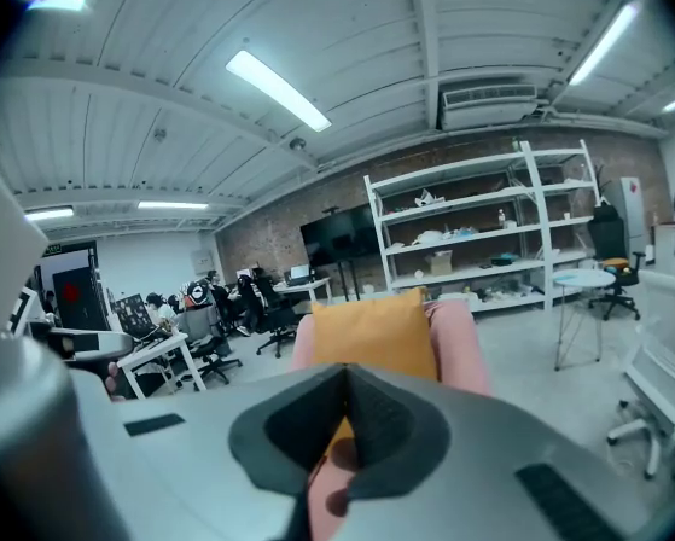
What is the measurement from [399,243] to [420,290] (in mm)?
2145

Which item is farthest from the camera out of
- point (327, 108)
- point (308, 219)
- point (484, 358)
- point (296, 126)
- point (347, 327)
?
point (308, 219)

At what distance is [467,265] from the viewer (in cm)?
219.7

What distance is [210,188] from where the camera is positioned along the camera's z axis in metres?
2.98

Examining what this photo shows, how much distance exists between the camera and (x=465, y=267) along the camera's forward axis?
6.853 feet

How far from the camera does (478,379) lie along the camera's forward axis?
348 mm

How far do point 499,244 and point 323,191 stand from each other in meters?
2.94

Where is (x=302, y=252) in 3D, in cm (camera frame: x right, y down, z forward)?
(-67.6, -33.7, 349.0)

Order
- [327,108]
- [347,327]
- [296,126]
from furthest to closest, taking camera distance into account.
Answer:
1. [296,126]
2. [327,108]
3. [347,327]

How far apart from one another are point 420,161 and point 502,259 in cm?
179.3

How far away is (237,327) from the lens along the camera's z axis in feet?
10.46

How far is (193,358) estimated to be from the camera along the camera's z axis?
5.238ft

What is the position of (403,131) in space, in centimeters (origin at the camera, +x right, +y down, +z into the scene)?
(104.4, -227.2, 243.5)

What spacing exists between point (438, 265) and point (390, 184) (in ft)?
3.75

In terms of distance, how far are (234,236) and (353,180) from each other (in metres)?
3.31

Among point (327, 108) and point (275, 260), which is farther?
point (275, 260)

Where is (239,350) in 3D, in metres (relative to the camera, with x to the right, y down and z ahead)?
(-1.534, 1.239, 2.544)

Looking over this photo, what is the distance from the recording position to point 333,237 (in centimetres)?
270.0

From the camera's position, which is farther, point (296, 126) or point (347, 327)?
point (296, 126)

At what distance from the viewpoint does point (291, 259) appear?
362.7 centimetres

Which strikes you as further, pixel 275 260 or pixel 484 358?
pixel 275 260

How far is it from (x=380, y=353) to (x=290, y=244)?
3392 millimetres

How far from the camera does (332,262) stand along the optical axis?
9.146 feet
